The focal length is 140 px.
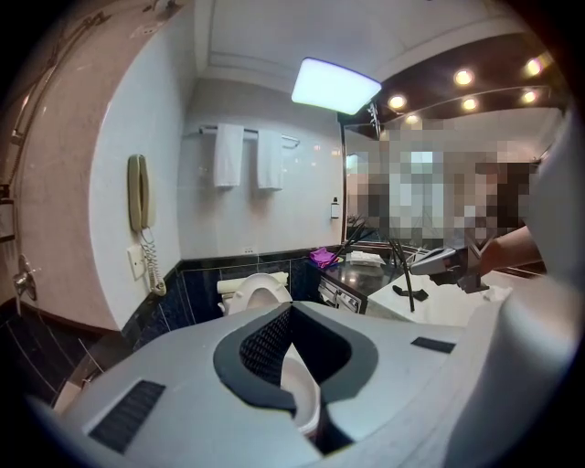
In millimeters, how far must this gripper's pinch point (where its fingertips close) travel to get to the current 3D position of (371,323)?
61

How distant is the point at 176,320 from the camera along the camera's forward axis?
47.5cm

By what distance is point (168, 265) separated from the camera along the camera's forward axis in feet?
1.663

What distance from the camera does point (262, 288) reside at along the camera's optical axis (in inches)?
26.88

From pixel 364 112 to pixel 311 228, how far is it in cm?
112.4

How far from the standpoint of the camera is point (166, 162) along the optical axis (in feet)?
1.513

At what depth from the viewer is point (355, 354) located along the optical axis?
0.043 m

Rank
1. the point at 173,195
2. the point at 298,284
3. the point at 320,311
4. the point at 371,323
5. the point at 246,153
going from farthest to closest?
the point at 298,284, the point at 246,153, the point at 173,195, the point at 320,311, the point at 371,323

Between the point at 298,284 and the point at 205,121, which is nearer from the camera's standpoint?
the point at 205,121

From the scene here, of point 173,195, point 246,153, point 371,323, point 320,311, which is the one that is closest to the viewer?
point 371,323

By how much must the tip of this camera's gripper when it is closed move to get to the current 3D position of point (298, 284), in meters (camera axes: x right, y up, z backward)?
(0.066, -0.344, -0.901)

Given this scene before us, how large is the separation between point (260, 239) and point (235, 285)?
0.320m

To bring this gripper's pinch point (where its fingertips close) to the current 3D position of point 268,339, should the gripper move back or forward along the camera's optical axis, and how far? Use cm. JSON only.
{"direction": "back", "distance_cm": 3.9}

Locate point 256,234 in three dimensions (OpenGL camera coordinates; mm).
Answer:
(-199, -12, -837)

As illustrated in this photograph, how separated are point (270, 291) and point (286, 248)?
12.82 inches

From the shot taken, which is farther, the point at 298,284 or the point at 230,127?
the point at 298,284

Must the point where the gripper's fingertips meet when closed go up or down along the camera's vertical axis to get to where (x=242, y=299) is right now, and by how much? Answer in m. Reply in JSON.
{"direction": "down", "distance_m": 0.284}

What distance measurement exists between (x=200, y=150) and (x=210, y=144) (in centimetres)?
6.6

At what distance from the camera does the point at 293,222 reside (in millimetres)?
929

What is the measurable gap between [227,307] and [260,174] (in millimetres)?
751

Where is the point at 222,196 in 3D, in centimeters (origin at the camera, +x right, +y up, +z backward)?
(-37.5, 20.7, -72.8)

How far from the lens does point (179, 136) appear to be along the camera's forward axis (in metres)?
0.543

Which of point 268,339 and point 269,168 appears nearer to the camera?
point 268,339

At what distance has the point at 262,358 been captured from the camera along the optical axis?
0.211 ft

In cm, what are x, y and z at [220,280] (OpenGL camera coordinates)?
(-41.8, -29.3, -77.7)

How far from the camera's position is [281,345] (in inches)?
3.29

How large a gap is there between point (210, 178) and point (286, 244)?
0.619m
